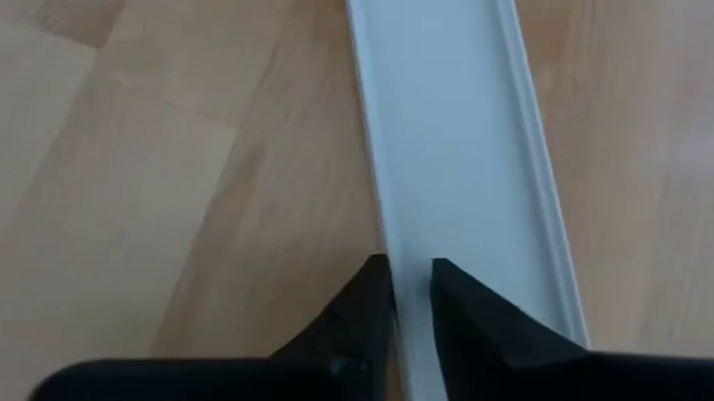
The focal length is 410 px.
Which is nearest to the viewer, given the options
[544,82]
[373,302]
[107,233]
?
[373,302]

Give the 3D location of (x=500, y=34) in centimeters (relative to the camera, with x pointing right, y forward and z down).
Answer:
(4.5, 12.7, -5.2)

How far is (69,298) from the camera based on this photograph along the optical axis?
0.10m

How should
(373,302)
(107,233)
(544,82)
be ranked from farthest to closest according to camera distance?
(544,82), (107,233), (373,302)

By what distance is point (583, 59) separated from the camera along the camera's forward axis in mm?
134

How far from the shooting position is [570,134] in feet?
0.42

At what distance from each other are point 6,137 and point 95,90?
24mm

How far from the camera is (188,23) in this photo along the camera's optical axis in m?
0.12

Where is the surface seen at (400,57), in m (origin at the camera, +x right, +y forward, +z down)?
(0.013, 0.121, -0.043)

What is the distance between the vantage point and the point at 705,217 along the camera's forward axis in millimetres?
130

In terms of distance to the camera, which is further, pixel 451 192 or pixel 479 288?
pixel 451 192

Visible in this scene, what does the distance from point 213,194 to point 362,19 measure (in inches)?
2.65

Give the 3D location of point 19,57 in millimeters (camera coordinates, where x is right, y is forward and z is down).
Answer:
(-89, 108, -38)

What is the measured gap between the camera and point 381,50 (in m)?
0.12

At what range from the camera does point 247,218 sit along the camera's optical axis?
109mm

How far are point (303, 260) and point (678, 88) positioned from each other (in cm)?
14.0

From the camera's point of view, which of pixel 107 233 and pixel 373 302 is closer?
pixel 373 302

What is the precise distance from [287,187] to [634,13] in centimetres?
13.6

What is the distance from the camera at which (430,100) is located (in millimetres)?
120

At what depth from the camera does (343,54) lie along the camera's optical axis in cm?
12.2

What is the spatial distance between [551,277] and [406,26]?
0.09m

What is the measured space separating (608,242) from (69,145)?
155 millimetres

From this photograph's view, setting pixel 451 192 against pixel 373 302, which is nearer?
pixel 373 302
